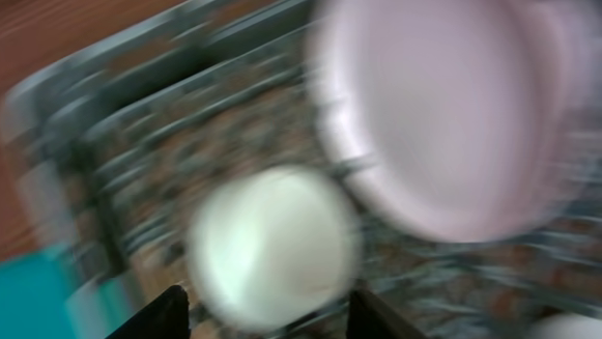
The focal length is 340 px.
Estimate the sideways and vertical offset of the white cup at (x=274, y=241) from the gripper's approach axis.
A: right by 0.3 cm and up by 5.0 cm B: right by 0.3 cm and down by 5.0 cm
B
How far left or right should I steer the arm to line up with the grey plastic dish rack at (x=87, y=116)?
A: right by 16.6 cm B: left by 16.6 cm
B
